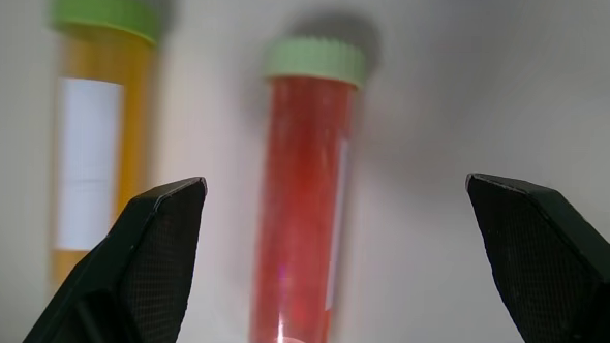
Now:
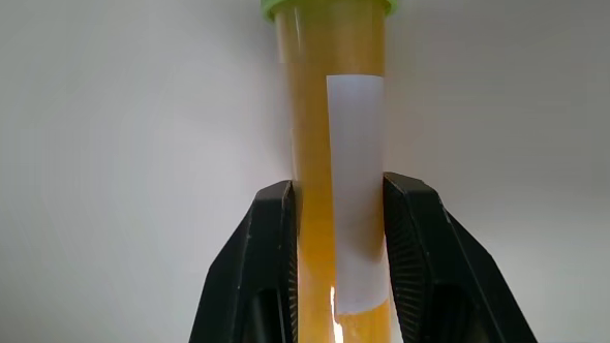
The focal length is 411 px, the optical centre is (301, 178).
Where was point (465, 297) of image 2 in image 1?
on the gripper
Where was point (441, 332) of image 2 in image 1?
on the gripper
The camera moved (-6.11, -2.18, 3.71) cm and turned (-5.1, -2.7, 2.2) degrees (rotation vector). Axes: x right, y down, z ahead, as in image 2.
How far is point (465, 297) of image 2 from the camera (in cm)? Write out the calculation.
Same point in image 1: it moves with the camera, so can't triangulate
Depth ≈ 6.5 cm
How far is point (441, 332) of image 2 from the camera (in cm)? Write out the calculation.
Same point in image 1: it moves with the camera, so can't triangulate
Depth ≈ 7.0 cm
